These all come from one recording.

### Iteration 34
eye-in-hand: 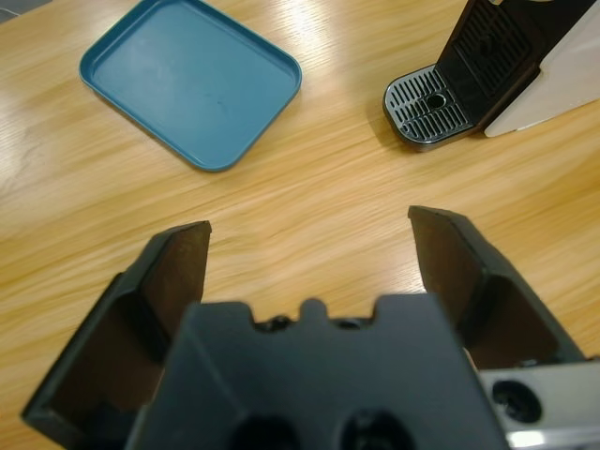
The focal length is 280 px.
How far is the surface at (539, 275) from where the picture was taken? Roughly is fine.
Around 0.28 metres.

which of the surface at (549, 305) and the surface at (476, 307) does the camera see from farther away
I think the surface at (549, 305).

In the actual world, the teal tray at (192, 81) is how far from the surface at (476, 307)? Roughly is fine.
About 0.37 metres apart.

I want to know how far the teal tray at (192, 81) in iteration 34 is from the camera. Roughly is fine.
It's roughly 0.32 metres from the lens.


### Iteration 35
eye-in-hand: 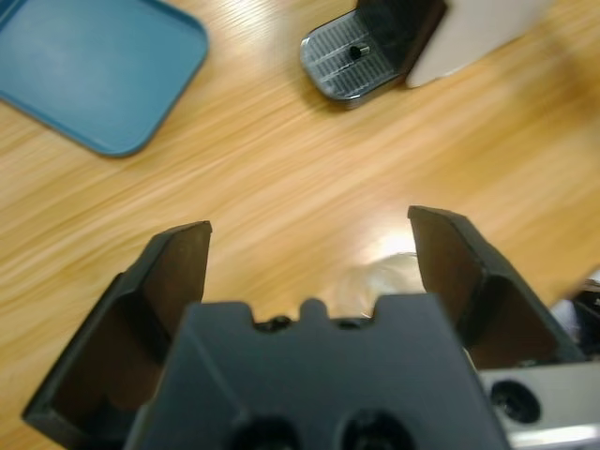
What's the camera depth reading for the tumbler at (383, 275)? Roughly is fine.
0.28 metres or so.

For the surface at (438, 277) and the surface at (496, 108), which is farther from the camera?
the surface at (496, 108)

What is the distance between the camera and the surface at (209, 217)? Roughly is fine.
It's about 0.27 metres away.


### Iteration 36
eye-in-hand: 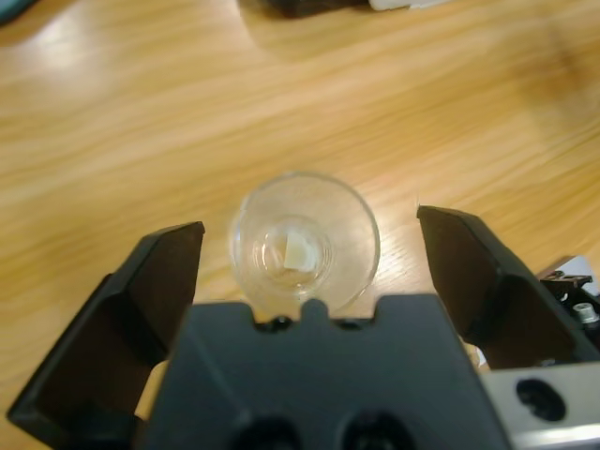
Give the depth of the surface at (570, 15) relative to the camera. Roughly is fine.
About 0.29 metres.

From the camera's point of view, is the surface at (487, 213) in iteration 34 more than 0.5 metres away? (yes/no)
No.

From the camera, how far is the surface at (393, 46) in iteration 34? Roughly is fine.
0.33 metres or so.


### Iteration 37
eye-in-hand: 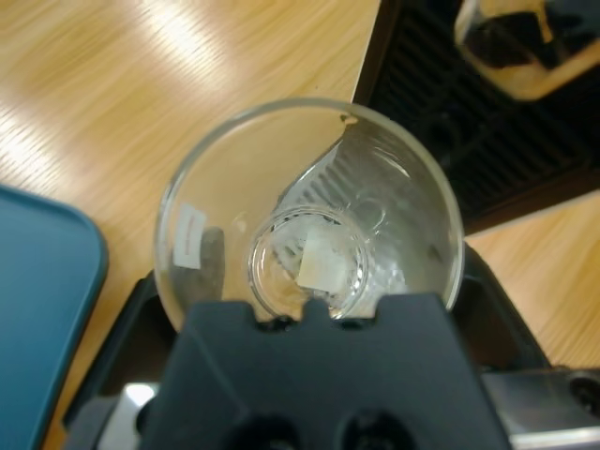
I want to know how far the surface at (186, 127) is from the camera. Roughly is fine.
Approximately 0.18 metres.

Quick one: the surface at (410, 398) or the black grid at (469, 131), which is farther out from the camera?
The black grid at (469, 131) is deeper.

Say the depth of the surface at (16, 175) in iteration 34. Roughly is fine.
About 0.30 metres from the camera.

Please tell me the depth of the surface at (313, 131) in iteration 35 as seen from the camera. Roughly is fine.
Close to 0.29 metres.

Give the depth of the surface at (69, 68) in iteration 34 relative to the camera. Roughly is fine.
Maybe 0.33 metres.

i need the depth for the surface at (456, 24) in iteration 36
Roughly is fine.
0.26 metres, roughly.

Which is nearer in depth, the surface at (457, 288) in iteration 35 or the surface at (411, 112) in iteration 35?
That's the surface at (457, 288) in iteration 35.

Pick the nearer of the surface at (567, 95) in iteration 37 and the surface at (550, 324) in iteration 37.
the surface at (567, 95) in iteration 37

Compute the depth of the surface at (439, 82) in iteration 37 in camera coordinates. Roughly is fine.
About 0.09 metres.

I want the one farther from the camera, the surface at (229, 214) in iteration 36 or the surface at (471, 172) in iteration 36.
The surface at (471, 172) in iteration 36 sits farther back.

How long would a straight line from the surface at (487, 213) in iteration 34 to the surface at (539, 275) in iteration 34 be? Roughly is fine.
About 0.08 metres, straight-line.

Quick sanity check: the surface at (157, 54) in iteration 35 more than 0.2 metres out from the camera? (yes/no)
Yes.

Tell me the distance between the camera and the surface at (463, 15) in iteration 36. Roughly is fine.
The camera is 0.26 metres from the surface at (463, 15) in iteration 36.

